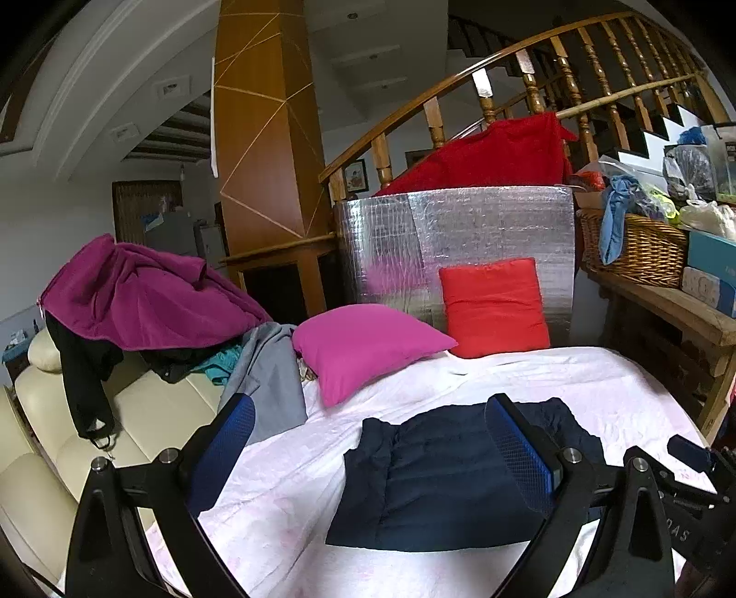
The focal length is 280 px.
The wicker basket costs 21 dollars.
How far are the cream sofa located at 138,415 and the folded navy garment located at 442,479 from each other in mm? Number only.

696

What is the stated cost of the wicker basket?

21 dollars.

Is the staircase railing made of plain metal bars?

No, it has turned wooden balusters.

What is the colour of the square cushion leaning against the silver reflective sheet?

Red.

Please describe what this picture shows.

The picture shows a living area with cushions and a dark garment on a pale cloth, clothes heaped on a cream sofa, a wooden staircase behind, and black robotic gripper parts in the foreground.

